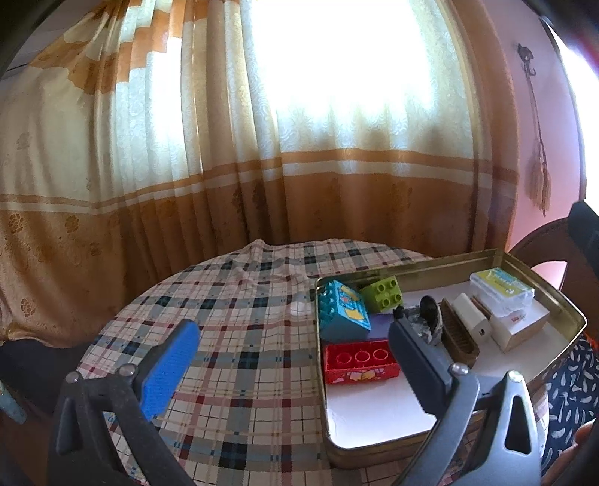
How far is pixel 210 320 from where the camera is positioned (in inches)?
11.33

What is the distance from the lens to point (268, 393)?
0.181m

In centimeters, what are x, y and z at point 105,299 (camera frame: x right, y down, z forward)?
(-94.8, 22.0, 85.3)

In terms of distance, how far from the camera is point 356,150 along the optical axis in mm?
505

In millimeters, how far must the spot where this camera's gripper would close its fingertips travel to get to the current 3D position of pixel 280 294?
202

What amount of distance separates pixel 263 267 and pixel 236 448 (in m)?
0.306

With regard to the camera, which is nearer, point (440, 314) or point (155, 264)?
point (440, 314)

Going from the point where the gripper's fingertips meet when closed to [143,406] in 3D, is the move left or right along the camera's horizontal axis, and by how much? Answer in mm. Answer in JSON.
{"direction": "left", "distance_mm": 49}

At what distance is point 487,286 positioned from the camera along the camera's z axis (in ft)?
0.575

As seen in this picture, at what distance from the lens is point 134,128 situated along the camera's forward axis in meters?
0.775

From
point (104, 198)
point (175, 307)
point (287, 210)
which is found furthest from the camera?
point (104, 198)

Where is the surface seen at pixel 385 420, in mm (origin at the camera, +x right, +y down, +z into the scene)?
(70, 124, 131)

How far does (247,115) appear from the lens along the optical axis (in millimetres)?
583

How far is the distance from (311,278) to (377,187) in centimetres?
33.8

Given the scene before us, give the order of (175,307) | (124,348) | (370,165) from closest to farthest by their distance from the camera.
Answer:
(124,348) → (175,307) → (370,165)

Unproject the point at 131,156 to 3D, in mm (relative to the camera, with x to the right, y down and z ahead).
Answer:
(-796, -495, 845)

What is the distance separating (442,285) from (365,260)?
14.5 centimetres

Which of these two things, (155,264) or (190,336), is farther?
(155,264)

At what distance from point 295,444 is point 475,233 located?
0.568 meters

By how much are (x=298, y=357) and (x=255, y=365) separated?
44mm

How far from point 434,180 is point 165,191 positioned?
0.960m

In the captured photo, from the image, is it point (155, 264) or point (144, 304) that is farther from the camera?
point (155, 264)

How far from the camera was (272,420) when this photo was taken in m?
0.154

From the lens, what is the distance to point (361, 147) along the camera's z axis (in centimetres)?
50.8

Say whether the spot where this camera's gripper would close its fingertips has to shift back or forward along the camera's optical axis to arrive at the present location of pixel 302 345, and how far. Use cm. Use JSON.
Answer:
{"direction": "forward", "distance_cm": 10.4}

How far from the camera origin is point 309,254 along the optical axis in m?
0.428

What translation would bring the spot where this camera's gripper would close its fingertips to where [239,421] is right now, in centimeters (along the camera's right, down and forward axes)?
(-4.5, 10.5, 2.3)
